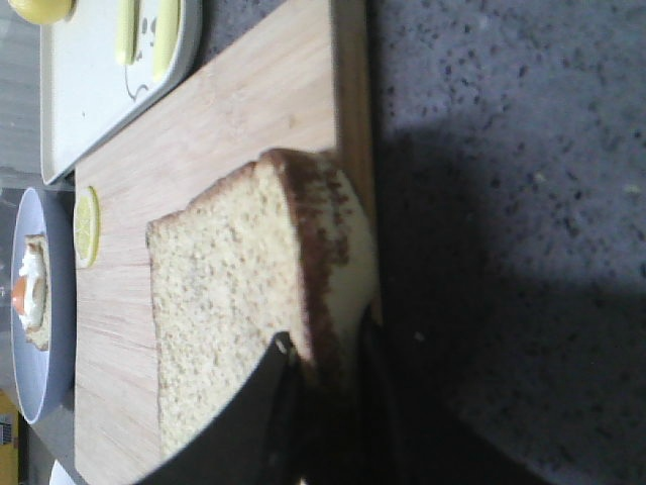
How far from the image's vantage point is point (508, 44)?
128mm

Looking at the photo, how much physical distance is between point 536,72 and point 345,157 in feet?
0.184

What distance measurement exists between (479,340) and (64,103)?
49.6 centimetres

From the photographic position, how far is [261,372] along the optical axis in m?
0.092

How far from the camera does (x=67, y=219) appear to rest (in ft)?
1.472

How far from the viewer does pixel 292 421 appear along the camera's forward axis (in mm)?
86

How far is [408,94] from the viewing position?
6.02 inches

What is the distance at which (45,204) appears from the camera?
444 millimetres

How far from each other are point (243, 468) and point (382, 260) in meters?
0.102

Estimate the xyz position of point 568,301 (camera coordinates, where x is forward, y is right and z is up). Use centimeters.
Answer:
(11.4, 5.7, -1.6)

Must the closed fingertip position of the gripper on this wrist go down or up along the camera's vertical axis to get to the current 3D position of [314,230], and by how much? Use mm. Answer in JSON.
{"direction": "up", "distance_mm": 32}

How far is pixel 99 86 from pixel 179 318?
0.295 meters

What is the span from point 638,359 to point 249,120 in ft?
0.481

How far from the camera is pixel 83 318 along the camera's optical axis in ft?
1.220

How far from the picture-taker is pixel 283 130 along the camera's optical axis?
0.575 ft

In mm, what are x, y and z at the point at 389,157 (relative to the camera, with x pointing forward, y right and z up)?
(158, 22, 23)

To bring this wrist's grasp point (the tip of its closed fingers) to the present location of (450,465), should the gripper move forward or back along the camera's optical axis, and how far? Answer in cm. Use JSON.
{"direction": "back", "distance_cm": 5.3}

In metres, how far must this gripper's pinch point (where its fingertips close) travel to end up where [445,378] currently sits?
0.040

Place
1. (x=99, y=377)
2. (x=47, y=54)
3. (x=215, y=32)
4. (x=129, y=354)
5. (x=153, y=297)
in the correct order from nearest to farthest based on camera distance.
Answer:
(x=153, y=297), (x=215, y=32), (x=129, y=354), (x=99, y=377), (x=47, y=54)

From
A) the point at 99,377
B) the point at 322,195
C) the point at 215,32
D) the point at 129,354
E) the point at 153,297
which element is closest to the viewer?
the point at 322,195

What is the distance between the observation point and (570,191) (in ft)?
0.377

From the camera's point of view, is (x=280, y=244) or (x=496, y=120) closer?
(x=280, y=244)

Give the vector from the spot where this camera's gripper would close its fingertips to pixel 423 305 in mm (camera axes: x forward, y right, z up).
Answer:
(29, 27, 10)

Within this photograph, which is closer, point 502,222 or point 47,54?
point 502,222

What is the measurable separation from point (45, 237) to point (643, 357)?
17.50 inches

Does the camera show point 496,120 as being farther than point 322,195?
Yes

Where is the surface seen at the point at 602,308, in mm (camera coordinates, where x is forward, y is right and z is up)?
(109, 61, -17)
